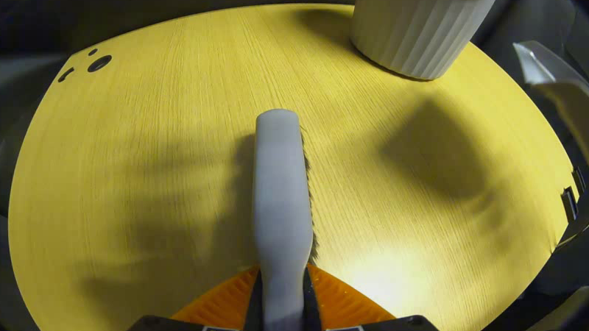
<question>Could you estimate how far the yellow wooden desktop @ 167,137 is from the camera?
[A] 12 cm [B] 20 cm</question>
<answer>B</answer>
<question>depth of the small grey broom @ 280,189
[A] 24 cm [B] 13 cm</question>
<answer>B</answer>
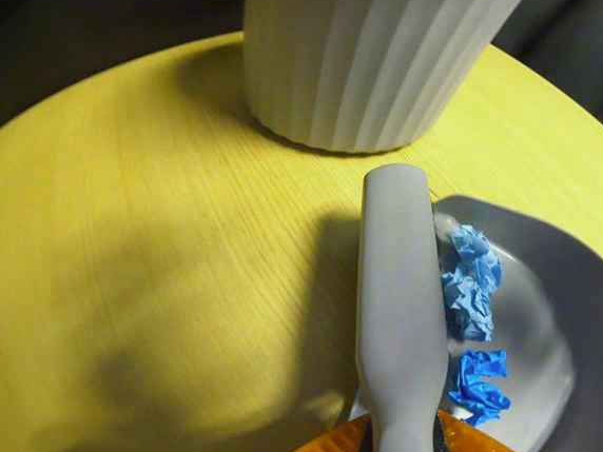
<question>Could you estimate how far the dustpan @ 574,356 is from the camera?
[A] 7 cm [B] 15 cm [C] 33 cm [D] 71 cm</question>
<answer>B</answer>
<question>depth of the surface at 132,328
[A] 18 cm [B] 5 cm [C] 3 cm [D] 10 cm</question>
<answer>A</answer>
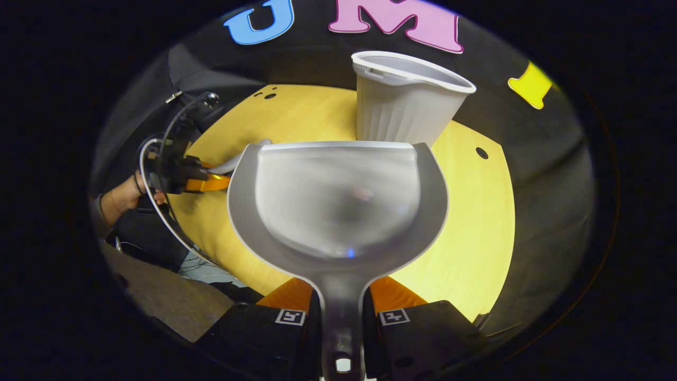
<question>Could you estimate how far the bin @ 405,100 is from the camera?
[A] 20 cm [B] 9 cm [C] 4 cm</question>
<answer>A</answer>
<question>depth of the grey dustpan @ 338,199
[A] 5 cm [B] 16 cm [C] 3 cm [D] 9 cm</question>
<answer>B</answer>
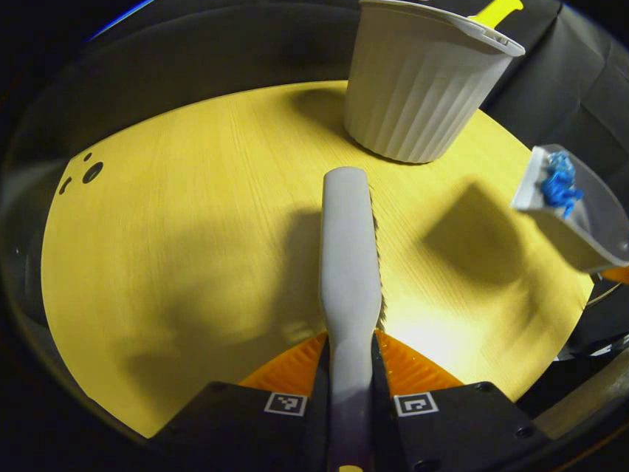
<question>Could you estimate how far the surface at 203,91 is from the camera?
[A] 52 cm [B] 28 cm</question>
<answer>B</answer>
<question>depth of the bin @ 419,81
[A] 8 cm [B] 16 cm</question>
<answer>B</answer>
